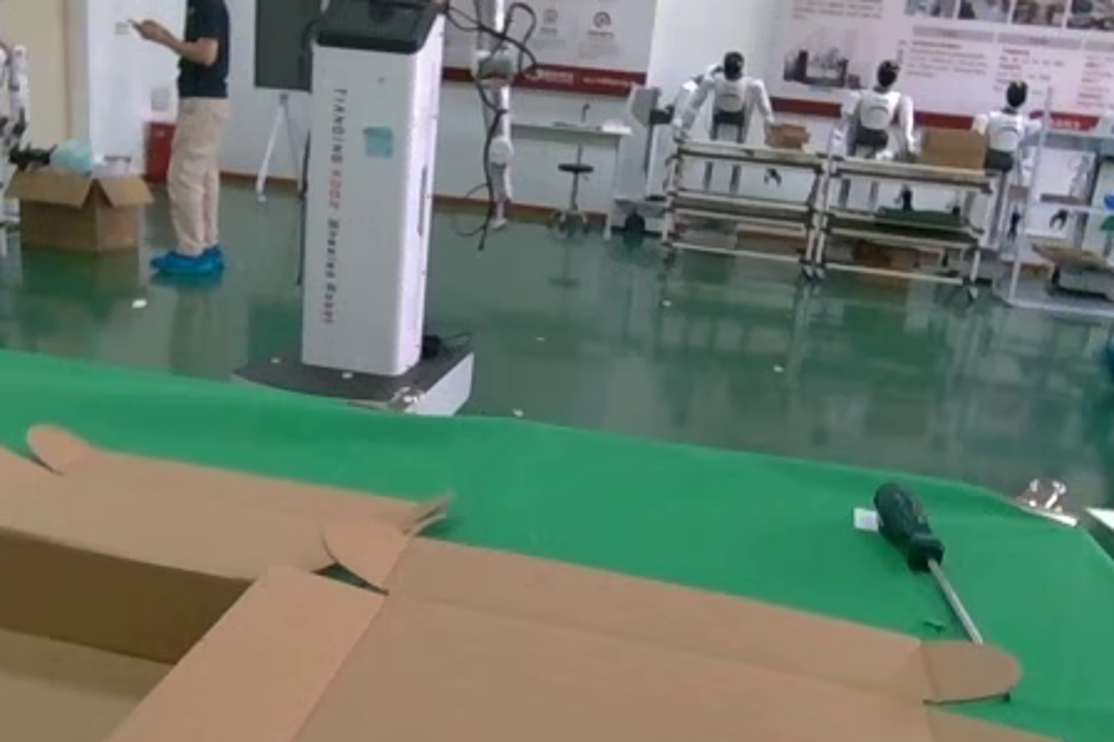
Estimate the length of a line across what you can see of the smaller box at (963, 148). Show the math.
Physical size ≈ 36.3 cm
Endpoints: (924, 145), (986, 151)
Size in pixels = √((986 − 924)² + (151 − 145)²) = 62 px
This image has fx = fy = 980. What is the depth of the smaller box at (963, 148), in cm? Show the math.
Depth = focal length × physical size / size in pixels = 980 × 36.3 / 62 = 573.8 cm
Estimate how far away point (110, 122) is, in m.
6.489
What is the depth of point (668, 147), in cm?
658.1
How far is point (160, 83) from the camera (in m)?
6.852
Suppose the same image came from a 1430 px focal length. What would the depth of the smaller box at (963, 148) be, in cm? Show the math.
Depth = focal length × physical size / size in pixels = 1430 × 36.3 / 62 = 837.2 cm
